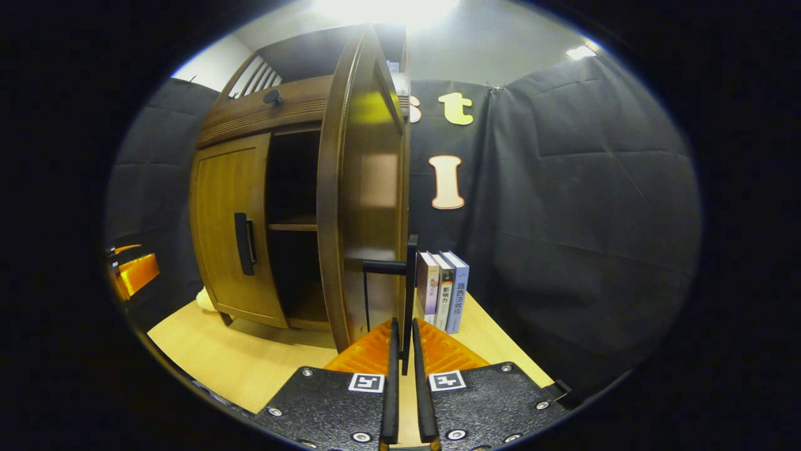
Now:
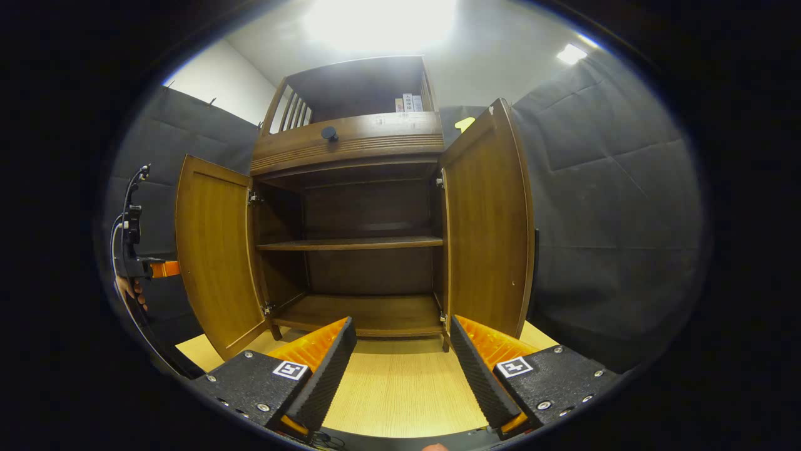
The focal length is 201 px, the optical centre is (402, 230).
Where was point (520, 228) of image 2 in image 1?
moved
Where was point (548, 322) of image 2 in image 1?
[517, 321]
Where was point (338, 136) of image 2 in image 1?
[283, 99]
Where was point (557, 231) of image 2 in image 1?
[538, 223]
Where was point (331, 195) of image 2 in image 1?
[285, 168]
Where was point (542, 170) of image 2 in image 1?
[529, 156]
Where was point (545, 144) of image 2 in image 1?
[536, 129]
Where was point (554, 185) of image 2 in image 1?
[541, 173]
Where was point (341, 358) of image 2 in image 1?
on the gripper
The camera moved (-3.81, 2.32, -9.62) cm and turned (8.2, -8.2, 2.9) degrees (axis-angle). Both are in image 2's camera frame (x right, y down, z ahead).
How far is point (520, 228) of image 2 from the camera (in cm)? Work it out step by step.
Match in image 1: it moved, so can't triangulate
Estimated depth ~ 18.5 cm
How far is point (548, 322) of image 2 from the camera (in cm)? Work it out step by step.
Match in image 1: (517, 321)
Lens distortion: too large to triangulate
Estimated depth ~ 64.5 cm
